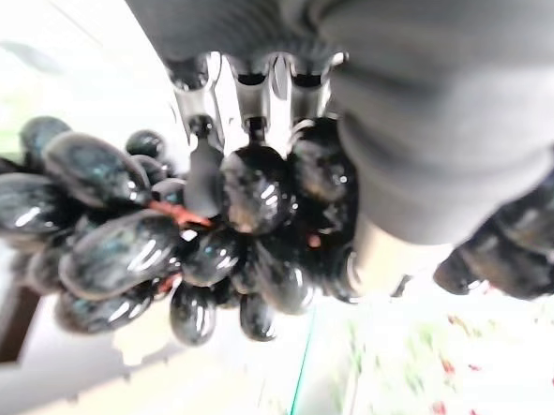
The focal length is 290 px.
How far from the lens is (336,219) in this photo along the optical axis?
8.1cm

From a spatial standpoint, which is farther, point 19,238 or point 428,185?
point 19,238

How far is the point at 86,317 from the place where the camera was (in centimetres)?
9.5

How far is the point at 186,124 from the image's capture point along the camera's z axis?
0.345 feet

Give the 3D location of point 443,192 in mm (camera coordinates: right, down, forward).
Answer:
(25, -2, 44)

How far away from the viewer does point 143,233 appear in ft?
0.266

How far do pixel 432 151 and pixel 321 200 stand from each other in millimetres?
41

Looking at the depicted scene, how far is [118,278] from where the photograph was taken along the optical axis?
7.7cm

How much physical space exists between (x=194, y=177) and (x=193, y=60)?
33 mm

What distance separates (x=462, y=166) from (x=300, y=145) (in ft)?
0.154

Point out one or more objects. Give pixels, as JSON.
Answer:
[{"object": "dark glossy berries", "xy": [172, 242]}]

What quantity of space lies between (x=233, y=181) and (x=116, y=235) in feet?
0.110

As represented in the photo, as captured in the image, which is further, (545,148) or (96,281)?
(96,281)

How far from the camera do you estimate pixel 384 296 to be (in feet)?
0.246

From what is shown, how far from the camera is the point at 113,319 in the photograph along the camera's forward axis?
0.094 metres

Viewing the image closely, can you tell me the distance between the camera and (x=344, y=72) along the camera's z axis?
0.047m

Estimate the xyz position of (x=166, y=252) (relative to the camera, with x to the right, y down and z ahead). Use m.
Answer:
(-0.031, 0.013, 0.084)
